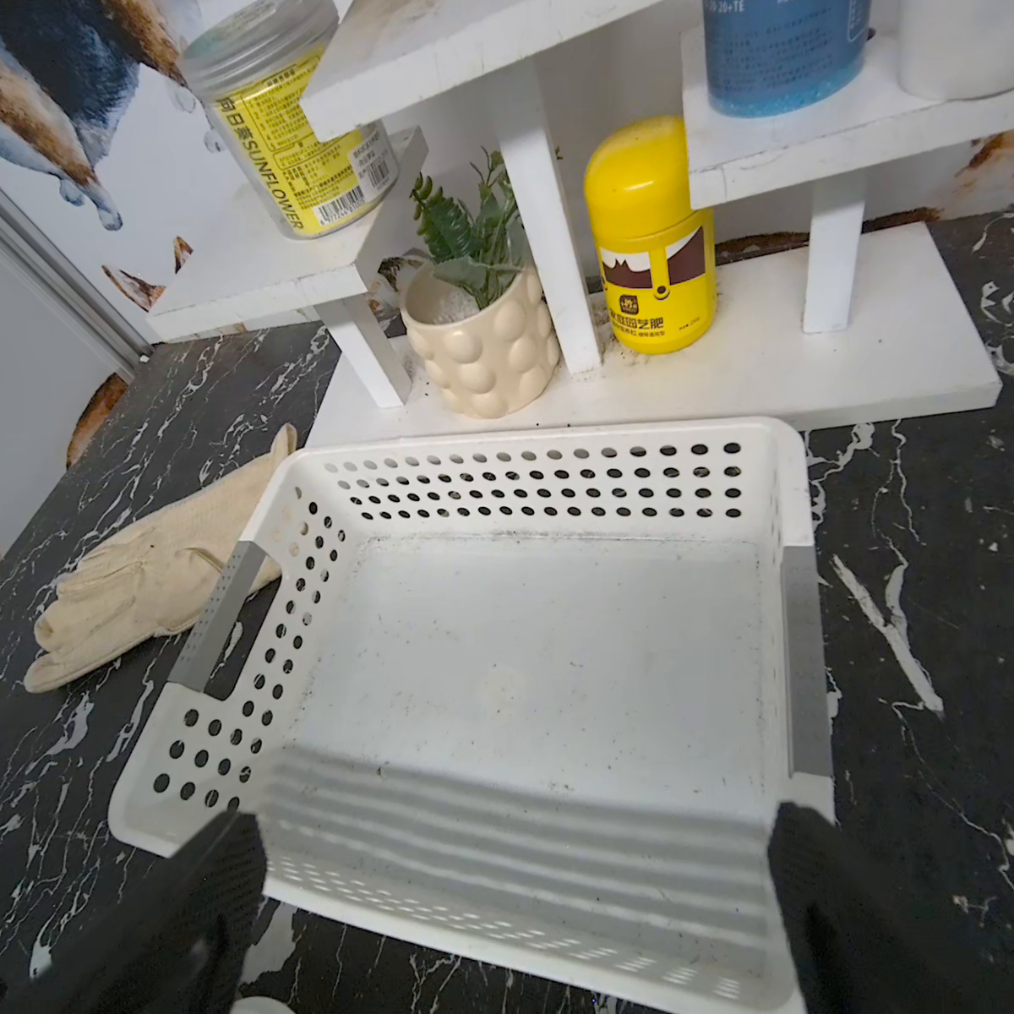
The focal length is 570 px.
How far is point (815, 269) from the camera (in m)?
0.332
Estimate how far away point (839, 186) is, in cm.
29.4
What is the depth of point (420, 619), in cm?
35.9
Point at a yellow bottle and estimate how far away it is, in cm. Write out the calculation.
Location: (649, 239)
Edges: (597, 247), (712, 225)
Apparent span = sqrt((712 - 597)**2 + (247 - 225)**2) = 117 px
Physical span ~ 6.8 cm
Distance = focal length * physical span / apparent span = 570 * 6.8 / 117 = 33.1 cm
